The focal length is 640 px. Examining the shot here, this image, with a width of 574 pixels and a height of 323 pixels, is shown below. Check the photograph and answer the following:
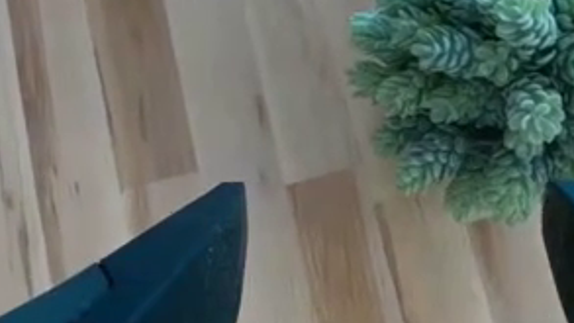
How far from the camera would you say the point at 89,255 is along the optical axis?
355 millimetres

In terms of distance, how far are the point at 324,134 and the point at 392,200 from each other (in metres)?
0.05

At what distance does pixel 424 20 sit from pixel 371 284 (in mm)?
157

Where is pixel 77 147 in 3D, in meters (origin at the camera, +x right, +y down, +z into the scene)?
(-0.114, -0.008, 0.361)

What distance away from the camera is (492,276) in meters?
0.34

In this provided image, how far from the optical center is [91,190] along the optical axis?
0.36 m

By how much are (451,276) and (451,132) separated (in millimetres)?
112

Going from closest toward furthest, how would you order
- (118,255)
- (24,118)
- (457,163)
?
(118,255) < (457,163) < (24,118)

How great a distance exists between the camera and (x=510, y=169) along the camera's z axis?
0.25m

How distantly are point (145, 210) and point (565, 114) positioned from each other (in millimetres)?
223

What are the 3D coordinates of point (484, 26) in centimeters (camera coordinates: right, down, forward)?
(7.6, -5.2, 23.5)

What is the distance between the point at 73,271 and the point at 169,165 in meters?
0.07

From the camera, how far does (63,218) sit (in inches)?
14.08

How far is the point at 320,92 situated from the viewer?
14.06 inches

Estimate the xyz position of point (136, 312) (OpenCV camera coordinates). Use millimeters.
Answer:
(-15, 15, 67)

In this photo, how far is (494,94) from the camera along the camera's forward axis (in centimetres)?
24.8

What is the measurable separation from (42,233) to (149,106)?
0.289 ft

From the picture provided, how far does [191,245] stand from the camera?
0.271ft

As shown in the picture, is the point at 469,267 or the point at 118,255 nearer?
the point at 118,255

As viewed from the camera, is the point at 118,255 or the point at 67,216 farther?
the point at 67,216

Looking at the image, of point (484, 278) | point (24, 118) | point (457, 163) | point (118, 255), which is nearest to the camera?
point (118, 255)

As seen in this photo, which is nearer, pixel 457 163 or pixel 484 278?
pixel 457 163

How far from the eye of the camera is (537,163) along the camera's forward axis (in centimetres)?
24.6
